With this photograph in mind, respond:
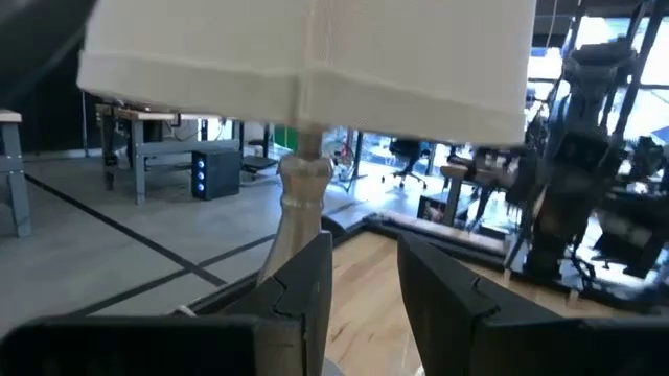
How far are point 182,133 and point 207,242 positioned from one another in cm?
163.7

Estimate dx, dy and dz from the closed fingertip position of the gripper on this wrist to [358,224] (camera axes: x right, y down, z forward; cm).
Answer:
(4.0, 5.8, 68.6)

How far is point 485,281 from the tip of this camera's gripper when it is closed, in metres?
0.04

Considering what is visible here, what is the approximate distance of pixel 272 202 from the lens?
3.71 metres

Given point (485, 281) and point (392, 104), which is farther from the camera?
point (392, 104)

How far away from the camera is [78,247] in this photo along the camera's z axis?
226.8 centimetres

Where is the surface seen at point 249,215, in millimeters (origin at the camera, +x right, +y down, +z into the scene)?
(-829, 232, 3217)

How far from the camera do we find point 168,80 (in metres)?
0.11

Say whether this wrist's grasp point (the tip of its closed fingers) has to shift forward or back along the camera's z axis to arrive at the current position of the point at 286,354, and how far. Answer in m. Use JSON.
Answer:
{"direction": "back", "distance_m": 0.062}

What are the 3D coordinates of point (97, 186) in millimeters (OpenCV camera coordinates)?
(-2546, -52, 3574)

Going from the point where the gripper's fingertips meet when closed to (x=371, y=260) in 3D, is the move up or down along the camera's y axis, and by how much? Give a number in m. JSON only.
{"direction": "down", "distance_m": 0.114}

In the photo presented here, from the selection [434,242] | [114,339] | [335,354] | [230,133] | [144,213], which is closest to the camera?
[114,339]

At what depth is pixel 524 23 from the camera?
0.509 feet

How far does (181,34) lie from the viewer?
0.355ft

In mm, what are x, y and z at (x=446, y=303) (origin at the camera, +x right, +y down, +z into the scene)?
(23, 24, 71)

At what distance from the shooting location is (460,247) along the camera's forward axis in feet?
2.37

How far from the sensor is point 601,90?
0.48 meters

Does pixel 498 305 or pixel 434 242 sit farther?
pixel 434 242

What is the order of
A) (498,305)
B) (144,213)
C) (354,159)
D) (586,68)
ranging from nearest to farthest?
1. (498,305)
2. (586,68)
3. (144,213)
4. (354,159)

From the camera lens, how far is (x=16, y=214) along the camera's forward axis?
2.36 meters

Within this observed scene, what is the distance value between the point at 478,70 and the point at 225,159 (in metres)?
3.71

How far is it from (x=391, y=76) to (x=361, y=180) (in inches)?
181.93

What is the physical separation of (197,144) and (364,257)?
3316mm

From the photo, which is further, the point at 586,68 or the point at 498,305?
the point at 586,68

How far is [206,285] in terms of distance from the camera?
2.00m

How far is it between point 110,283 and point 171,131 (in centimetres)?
208.5

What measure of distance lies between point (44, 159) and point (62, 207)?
1.60 meters
